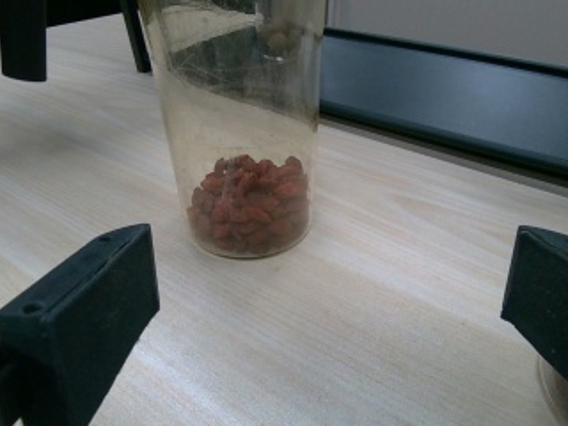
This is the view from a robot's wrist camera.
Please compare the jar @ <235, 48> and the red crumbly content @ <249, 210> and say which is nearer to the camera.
jar
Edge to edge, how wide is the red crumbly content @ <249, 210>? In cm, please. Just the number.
5.2
